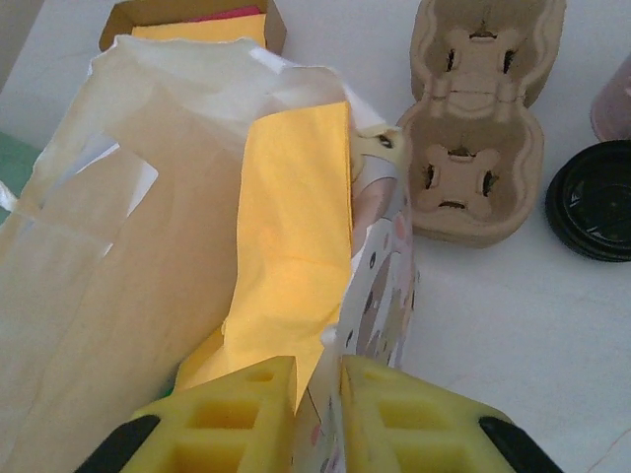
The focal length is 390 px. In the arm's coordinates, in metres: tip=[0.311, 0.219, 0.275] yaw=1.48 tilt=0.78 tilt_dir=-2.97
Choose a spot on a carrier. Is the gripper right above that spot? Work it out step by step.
Carrier: pixel (478, 118)
Going straight down, the gripper lands at: (319, 375)
Gap right in the image ≈ 0.078 m
Gap up in the image ≈ 0.170 m
Image right, in the arm's axes = (cos(yaw), sin(yaw)) = (cos(1.48), sin(1.48)) = (0.091, 0.996)
Image up, in the arm's axes = (-sin(yaw), cos(yaw)) = (-0.996, 0.091)
Move = gap right * image right + gap up * image up = 0.078 * (0.091, 0.996) + 0.170 * (-0.996, 0.091) = (-0.162, 0.093) m
Goal = tip + move = (0.311, 0.219) + (-0.162, 0.093) = (0.149, 0.312) m
Distance to move = sqrt((-0.162)^2 + 0.093^2) = 0.187 m
Lined up (within 0.02 m)? 0.187 >= 0.02, so no
